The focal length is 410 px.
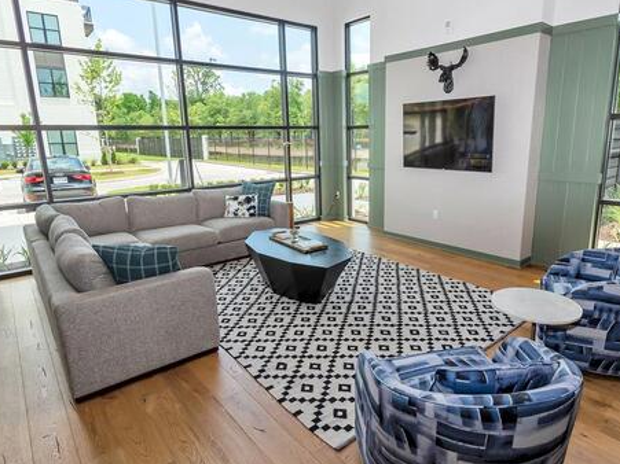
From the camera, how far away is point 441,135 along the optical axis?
5185mm

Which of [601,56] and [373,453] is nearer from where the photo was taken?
[373,453]

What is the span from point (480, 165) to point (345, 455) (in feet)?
12.8

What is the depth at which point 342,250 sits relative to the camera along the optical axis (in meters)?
3.92

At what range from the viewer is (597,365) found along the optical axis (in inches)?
97.0

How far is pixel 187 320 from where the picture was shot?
113 inches

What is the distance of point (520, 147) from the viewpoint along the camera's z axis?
4.47 metres

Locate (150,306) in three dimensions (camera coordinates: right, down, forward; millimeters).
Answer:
(-997, 478, 2680)

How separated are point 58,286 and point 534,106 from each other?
15.1 ft

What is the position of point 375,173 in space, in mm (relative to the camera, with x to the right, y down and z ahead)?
(1058, -914, 6488)

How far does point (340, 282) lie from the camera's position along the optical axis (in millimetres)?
4363

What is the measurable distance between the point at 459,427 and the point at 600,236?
13.3 ft

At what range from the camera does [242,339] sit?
321 cm

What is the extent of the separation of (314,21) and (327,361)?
5.78 metres

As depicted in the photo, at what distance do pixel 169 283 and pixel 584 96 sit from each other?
4.31 metres

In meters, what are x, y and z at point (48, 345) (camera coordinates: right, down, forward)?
(-1.97, 0.87, 3.28)

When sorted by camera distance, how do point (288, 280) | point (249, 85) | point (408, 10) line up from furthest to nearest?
point (249, 85) > point (408, 10) > point (288, 280)

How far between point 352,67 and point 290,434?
20.0 ft

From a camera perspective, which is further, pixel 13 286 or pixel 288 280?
pixel 13 286

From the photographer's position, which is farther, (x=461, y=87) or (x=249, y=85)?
(x=249, y=85)

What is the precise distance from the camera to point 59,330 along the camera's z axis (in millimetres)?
2415

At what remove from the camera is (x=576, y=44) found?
161 inches

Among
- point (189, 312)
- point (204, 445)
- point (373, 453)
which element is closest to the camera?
point (373, 453)
